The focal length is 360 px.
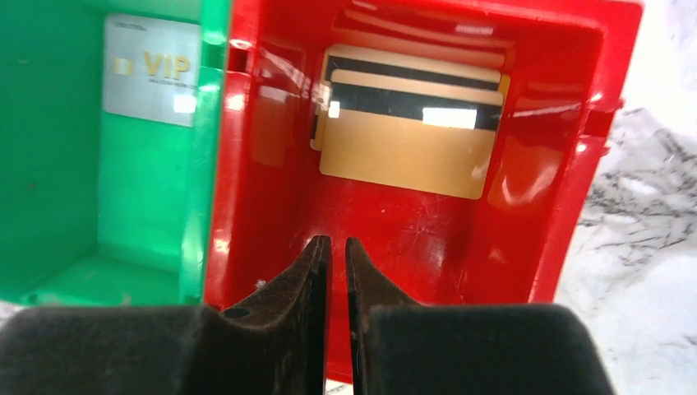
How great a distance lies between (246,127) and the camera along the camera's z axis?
119 millimetres

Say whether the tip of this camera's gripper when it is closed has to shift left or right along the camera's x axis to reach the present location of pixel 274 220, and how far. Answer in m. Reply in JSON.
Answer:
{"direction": "left", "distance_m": 0.030}

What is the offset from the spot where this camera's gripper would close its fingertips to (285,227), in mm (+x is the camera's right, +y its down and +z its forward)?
(-29, -4, 36)

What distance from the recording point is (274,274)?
0.593 ft

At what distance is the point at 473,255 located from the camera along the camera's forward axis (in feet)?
0.614

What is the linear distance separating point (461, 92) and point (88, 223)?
0.737ft

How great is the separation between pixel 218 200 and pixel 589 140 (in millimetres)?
121

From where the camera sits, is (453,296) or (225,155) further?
(453,296)

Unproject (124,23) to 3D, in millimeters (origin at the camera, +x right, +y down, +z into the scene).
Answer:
(-124, -96, 193)

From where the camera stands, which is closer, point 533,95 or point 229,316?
point 229,316

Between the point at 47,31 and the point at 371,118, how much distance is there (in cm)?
15.9

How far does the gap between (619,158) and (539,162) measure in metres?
0.082

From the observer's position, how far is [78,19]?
179mm

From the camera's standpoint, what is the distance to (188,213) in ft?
0.417

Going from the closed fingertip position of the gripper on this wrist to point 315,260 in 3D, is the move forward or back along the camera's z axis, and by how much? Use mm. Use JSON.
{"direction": "back", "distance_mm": 36}

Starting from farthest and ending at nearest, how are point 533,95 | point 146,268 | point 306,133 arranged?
point 146,268 > point 306,133 > point 533,95

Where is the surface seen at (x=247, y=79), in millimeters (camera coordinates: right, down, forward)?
(-33, -39, 115)

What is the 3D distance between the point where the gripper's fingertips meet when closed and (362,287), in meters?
0.060

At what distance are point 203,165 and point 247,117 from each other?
0.024 meters

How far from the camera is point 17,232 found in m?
0.170

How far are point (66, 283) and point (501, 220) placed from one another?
0.227 meters

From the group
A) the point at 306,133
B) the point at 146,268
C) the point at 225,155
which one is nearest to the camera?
the point at 225,155

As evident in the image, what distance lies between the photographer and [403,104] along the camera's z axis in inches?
7.21

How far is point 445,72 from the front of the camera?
6.98 inches

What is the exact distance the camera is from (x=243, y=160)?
4.78 inches

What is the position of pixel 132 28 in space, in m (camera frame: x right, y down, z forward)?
(-0.120, -0.094, 0.193)
